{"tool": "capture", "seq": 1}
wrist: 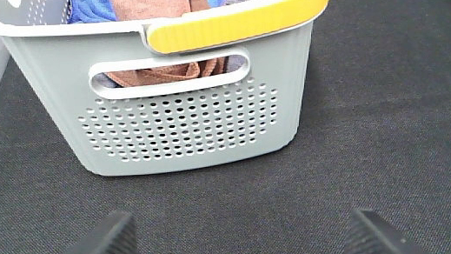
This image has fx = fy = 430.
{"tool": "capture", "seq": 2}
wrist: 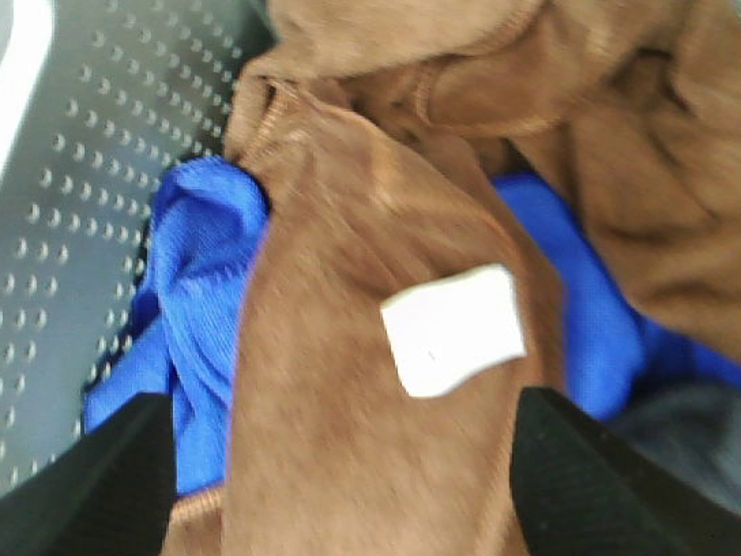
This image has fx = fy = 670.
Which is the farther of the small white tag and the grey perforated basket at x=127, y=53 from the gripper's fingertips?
the grey perforated basket
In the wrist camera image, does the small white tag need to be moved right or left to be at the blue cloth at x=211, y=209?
left
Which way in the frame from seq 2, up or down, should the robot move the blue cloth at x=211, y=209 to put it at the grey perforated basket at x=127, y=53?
up
